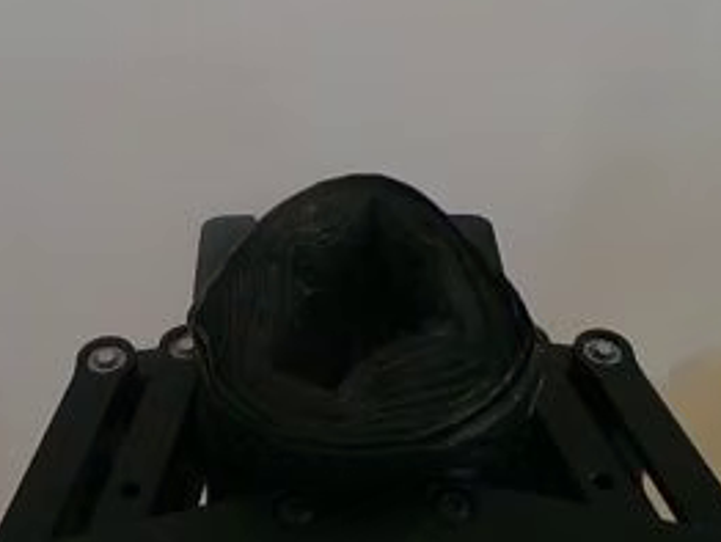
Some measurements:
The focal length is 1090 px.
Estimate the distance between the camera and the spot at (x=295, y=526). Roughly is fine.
5 inches

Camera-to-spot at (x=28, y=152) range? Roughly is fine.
12 inches

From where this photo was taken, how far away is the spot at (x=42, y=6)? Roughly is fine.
11 inches

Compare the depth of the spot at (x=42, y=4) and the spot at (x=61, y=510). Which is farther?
the spot at (x=42, y=4)

